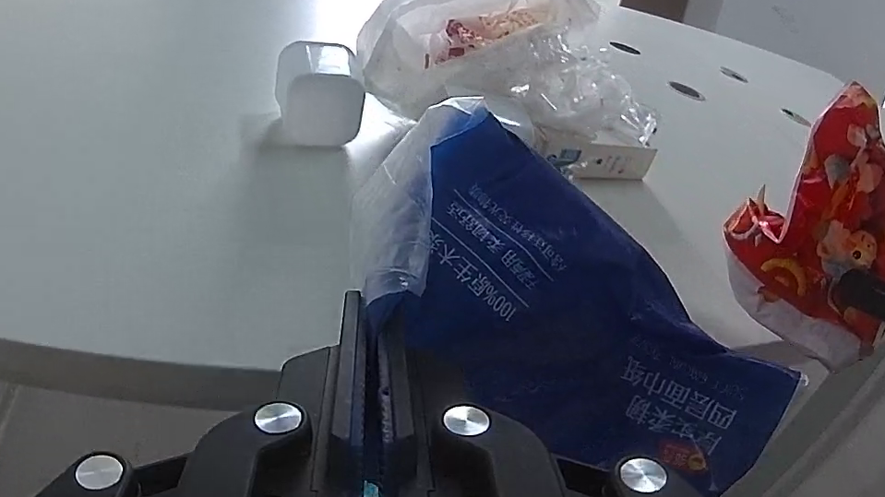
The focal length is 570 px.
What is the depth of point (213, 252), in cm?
28.5
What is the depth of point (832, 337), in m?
0.228
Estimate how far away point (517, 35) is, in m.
0.415
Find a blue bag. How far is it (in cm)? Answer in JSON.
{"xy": [556, 293], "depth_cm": 13.4}
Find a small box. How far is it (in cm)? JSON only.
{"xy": [605, 162], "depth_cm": 42.7}
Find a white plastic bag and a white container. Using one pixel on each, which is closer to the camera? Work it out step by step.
White plastic bag: at (472, 25), depth ≈ 43.5 cm
White container: at (320, 103), depth ≈ 39.0 cm
Comparison: 39.0 < 43.5
Answer: white container
